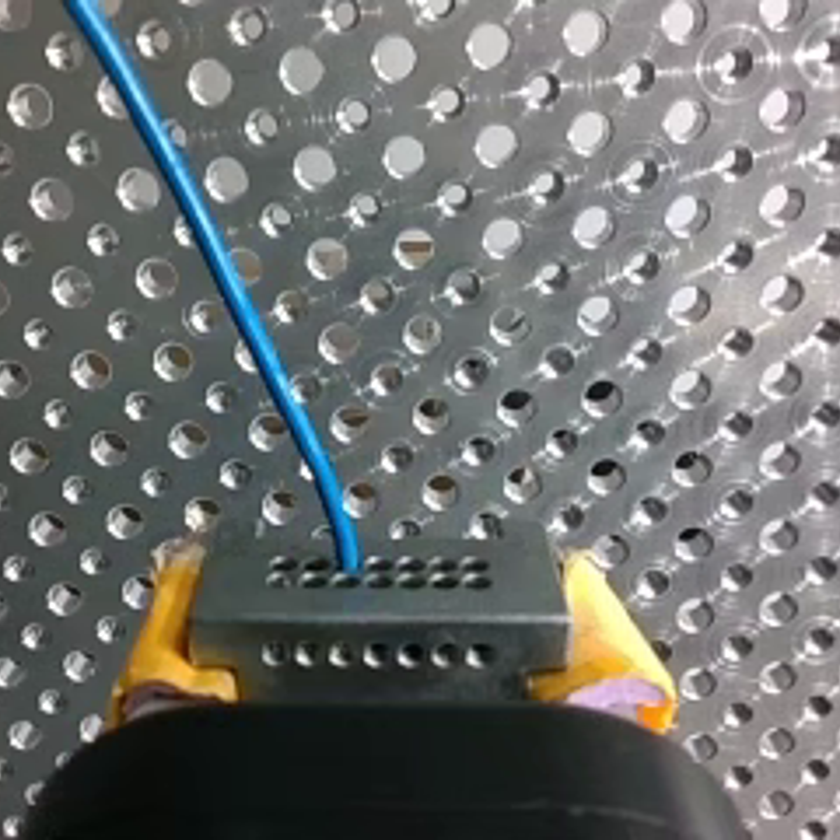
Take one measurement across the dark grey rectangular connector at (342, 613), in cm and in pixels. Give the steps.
Physical size: about 4.0 cm
Edges: (193, 615), (564, 611)
Apparent size = sqrt((564 - 193)^2 + (615 - 611)^2) = 371 px
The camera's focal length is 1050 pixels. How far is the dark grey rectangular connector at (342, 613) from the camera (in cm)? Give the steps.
Depth = focal length * physical size / apparent size = 1050 * 4.0 / 371 = 11.3 cm
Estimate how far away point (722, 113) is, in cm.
22.6
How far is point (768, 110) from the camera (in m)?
0.225
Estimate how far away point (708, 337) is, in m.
0.242
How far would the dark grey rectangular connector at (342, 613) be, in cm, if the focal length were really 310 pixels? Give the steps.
Depth = focal length * physical size / apparent size = 310 * 4.0 / 371 = 3.3 cm
